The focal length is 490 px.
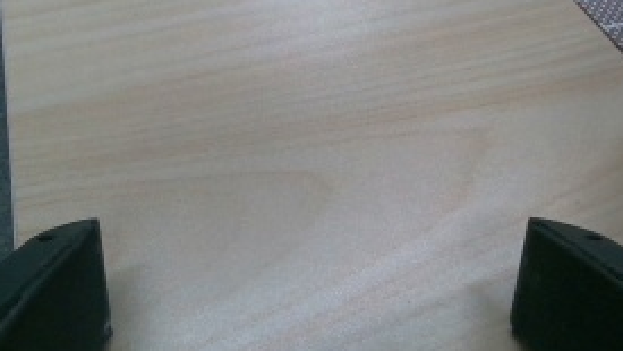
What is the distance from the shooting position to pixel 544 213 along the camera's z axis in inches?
4.69

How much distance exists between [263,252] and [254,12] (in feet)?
0.254

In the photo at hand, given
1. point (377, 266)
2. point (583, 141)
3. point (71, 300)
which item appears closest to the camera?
point (71, 300)

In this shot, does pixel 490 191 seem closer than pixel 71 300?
No

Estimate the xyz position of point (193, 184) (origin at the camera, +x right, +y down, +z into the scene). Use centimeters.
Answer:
(-2.8, 0.2, 11.5)

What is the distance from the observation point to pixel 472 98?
137 millimetres

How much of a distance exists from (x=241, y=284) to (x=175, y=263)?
0.015 meters

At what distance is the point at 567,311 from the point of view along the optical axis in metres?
0.081

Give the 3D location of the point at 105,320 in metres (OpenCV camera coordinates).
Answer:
(-0.041, 0.029, 0.093)

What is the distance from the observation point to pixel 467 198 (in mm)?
120

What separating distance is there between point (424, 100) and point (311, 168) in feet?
0.124

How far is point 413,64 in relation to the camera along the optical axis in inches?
5.59

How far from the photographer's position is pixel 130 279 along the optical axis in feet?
0.330

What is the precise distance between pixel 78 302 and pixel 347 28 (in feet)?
0.354

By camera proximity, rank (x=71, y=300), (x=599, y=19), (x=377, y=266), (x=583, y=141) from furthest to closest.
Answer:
(x=599, y=19)
(x=583, y=141)
(x=377, y=266)
(x=71, y=300)

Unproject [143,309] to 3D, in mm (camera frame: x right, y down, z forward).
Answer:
(-35, 28, 98)

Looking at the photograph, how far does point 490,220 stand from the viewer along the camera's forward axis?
0.383 ft

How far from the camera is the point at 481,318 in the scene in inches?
4.08

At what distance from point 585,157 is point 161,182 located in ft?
0.342

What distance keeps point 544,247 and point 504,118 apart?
2.18 inches

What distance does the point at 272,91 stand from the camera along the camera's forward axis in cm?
13.3

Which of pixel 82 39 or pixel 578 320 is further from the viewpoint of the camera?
pixel 82 39
